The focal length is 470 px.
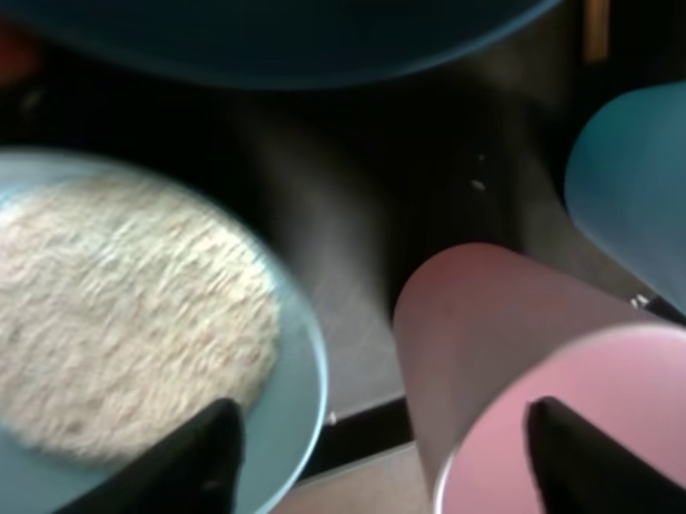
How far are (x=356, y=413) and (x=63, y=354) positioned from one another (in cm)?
10.3

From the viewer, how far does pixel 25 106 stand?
135 mm

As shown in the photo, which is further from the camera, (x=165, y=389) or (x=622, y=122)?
(x=165, y=389)

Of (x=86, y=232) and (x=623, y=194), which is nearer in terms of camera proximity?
(x=623, y=194)

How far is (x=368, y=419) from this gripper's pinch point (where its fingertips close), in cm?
9.7

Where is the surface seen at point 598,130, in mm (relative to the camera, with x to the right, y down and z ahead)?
(83, -41, 143)

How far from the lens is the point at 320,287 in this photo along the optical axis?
0.540ft

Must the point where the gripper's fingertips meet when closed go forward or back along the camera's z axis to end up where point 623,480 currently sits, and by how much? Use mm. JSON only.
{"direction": "back", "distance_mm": 37}

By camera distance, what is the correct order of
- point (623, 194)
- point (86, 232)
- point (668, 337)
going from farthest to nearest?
point (86, 232), point (623, 194), point (668, 337)

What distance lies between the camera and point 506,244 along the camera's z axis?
0.168 meters

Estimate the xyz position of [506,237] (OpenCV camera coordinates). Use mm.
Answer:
(60, -7, 167)

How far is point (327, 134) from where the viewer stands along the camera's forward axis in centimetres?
14.7

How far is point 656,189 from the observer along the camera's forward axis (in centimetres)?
10.9

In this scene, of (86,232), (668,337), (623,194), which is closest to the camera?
(668,337)

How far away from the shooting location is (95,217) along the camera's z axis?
0.148m

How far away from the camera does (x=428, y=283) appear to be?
0.150 meters

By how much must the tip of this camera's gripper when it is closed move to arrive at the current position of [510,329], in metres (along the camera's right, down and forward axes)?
(0.030, -0.018, 0.006)

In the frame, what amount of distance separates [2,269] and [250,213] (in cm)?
7.6

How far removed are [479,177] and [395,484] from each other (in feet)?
0.459

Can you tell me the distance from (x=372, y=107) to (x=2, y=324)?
0.135 metres

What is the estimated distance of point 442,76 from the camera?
145mm

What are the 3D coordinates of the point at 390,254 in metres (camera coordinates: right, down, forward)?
(0.017, -0.001, 0.163)

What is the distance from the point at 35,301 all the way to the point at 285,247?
79 millimetres

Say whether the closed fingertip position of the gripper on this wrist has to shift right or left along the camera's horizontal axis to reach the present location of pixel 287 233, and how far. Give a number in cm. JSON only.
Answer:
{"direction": "left", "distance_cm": 2.6}

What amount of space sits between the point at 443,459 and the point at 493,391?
18 millimetres

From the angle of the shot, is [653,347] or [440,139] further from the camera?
[440,139]

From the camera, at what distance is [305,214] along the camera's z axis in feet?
0.508
